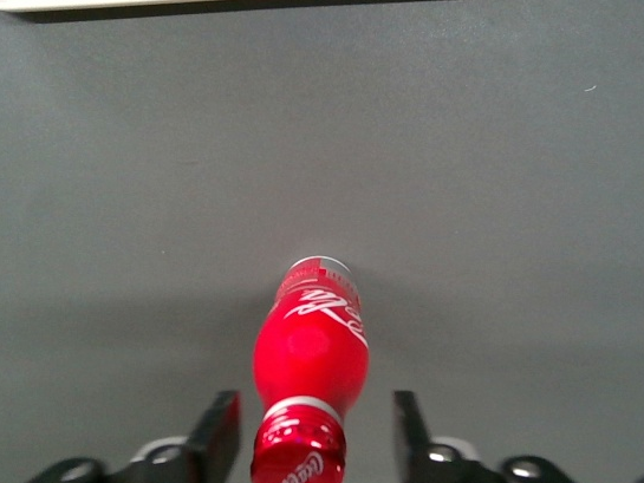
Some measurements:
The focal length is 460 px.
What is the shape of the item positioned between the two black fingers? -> It is rounded and elongated, with a curved body that narrows towards a cylindrical cap.
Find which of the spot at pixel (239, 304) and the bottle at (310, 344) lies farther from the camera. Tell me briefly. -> It would be the spot at pixel (239, 304).
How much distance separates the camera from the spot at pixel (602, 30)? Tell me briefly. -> Maybe 0.276 m.
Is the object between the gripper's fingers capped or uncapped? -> Capped
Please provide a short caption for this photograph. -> Red Coca-Cola bottle between gripper fingers
